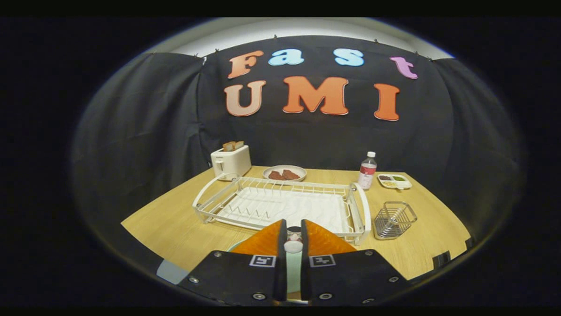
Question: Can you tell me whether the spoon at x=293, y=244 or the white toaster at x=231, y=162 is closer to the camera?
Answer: the spoon

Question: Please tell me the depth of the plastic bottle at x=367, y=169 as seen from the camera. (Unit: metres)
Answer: 0.499 metres

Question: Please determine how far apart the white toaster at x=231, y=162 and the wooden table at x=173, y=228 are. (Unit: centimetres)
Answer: 38.7 centimetres

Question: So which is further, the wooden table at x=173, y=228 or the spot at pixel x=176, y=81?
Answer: the spot at pixel x=176, y=81

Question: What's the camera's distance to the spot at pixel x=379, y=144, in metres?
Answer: 0.717 metres

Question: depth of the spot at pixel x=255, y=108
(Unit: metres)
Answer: 0.867 metres

